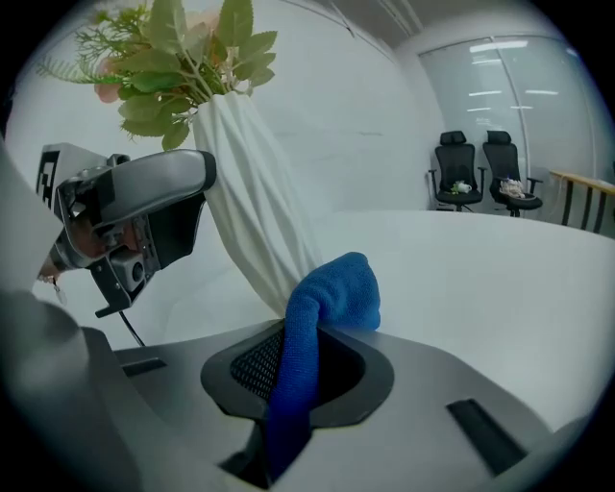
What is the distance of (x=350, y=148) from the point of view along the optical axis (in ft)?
1.90

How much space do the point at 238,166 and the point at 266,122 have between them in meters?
0.43

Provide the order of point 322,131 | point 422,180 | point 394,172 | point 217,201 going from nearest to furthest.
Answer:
point 217,201, point 322,131, point 394,172, point 422,180

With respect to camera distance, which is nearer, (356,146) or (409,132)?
(356,146)

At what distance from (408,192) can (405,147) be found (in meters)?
0.38

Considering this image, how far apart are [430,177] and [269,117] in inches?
76.59

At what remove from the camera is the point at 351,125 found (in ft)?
1.83

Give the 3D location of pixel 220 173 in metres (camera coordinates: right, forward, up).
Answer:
(-0.064, 0.091, 0.053)

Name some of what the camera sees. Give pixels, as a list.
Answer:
- blue terry cloth (332, 293)

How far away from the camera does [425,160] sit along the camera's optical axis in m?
1.22

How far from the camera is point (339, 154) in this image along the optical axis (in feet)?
1.80

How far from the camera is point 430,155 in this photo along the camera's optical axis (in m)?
1.35

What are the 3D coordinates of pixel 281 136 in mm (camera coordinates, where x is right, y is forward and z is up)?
(-86, 403, 355)

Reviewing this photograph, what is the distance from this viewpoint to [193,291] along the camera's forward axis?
32.6 cm

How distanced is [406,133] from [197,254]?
5.288ft

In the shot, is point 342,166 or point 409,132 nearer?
point 342,166

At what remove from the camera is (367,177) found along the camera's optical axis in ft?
2.22

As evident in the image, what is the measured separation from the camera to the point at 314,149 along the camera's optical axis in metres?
0.48
